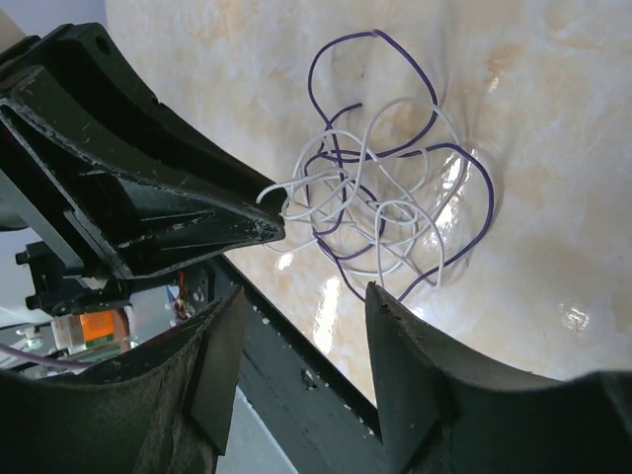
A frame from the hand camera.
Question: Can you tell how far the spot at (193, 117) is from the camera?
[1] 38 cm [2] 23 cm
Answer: [1] 38 cm

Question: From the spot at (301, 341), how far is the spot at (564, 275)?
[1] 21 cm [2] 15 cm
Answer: [1] 21 cm

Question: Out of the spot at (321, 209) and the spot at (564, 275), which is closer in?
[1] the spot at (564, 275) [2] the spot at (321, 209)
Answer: [1] the spot at (564, 275)

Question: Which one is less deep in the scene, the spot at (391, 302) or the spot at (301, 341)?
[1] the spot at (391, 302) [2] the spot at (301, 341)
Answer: [1] the spot at (391, 302)

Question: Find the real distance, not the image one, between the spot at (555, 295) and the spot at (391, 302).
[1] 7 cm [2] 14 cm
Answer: [1] 7 cm

